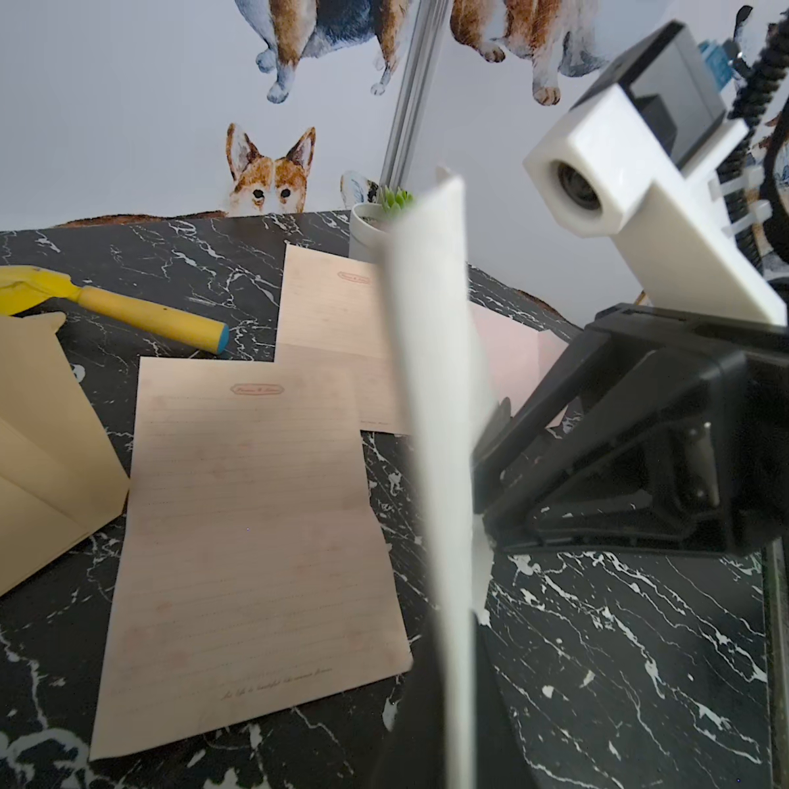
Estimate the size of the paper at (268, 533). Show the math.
True span ~ 20.3 cm
Endpoints: (249, 718), (287, 365)
Span in the image = sqrt((287 - 249)**2 + (718 - 365)**2) = 355 px
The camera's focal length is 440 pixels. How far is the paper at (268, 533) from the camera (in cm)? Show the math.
Distance = focal length * true span / span in the image = 440 * 20.3 / 355 = 25.2 cm
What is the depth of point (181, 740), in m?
0.186
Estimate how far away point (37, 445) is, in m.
0.255
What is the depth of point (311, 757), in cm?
19.6
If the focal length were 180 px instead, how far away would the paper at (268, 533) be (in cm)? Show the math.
Distance = focal length * true span / span in the image = 180 * 20.3 / 355 = 10.3 cm
